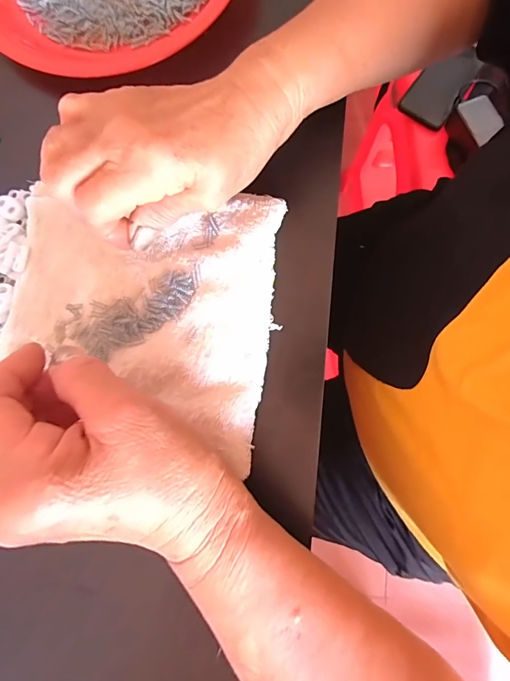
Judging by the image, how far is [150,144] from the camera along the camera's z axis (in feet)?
0.613

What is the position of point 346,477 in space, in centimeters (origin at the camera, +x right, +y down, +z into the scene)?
(10.0, 13.8, 43.4)

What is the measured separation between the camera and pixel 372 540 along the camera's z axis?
429mm

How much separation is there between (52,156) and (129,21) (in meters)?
0.178

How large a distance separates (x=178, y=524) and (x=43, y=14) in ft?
1.285

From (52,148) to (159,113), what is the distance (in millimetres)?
65

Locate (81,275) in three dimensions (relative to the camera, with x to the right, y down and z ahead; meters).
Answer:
(-0.115, -0.048, 0.287)

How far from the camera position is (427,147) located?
0.550 metres

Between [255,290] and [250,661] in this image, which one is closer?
[250,661]

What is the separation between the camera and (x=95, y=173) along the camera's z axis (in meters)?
0.208

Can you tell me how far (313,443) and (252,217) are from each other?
15.5 cm

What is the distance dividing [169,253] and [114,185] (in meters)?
0.078

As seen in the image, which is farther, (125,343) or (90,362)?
(125,343)

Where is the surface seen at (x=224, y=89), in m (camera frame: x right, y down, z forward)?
(-0.016, -0.138, 0.203)

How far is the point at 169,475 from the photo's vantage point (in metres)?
0.191

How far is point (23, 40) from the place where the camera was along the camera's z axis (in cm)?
31.0

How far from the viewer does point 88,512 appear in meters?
0.180

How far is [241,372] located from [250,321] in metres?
0.033

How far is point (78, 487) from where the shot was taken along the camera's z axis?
174mm

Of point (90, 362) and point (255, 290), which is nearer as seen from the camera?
point (90, 362)

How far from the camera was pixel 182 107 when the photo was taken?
199mm
